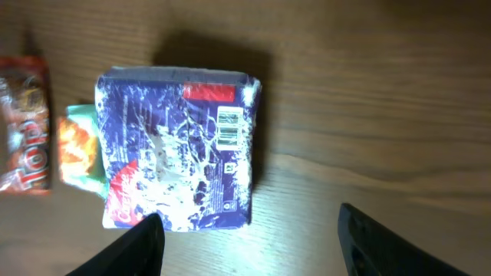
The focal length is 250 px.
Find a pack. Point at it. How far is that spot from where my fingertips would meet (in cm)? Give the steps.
Where the fingertips would meet: pixel (242, 228), depth ≈ 9.5 cm
Pack: pixel (178, 149), depth ≈ 18.7 cm
Forward = object depth − fingertip depth = 18.7 − 9.5 = 9.2 cm
Right of the fingertips ≈ -4.8 cm
Down from the fingertips ≈ -2.5 cm
Total distance = √(forward² + right² + down²) = √(9.2² + (-4.8)² + (-2.5)²) = 10.7 cm
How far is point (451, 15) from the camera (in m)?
0.186
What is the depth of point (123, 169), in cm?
18.7
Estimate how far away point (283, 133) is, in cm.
23.6
